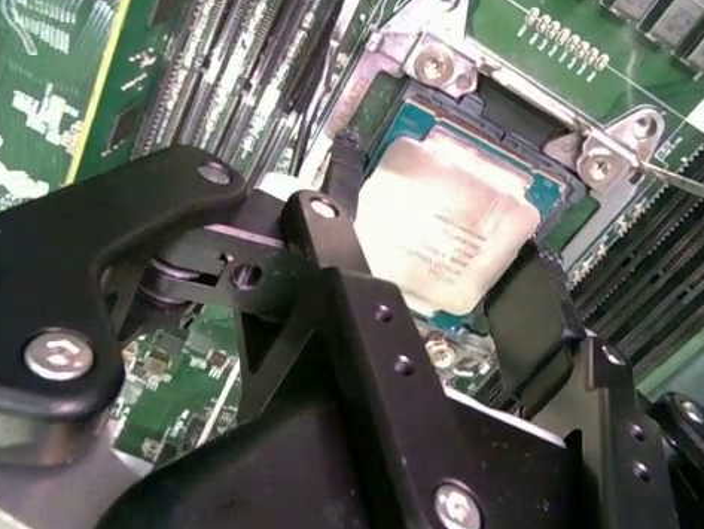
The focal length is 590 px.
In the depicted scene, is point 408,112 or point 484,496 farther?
point 408,112

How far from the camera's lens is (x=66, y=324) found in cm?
6.6

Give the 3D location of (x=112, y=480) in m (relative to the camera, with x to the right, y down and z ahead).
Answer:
(-0.025, 0.023, 0.063)

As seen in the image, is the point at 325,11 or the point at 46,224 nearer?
the point at 46,224

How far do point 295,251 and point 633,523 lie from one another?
0.214ft

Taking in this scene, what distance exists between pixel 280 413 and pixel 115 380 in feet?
0.063

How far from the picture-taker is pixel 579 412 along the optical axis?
0.322ft

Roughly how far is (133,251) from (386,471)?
0.046 m

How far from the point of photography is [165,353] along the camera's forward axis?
0.632 ft

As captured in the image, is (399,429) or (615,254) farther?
(615,254)

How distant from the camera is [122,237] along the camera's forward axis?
8.1cm

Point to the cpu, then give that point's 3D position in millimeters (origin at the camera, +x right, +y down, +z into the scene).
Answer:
[447,224], at (23, -10, 141)

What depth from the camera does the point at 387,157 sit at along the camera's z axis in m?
0.136

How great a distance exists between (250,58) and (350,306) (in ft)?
0.259

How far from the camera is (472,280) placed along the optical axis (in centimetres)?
14.9

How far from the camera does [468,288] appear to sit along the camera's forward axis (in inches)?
5.92

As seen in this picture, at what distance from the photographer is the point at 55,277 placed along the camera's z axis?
0.071m

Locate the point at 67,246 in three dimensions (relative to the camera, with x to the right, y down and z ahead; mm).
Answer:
(-35, -2, 76)
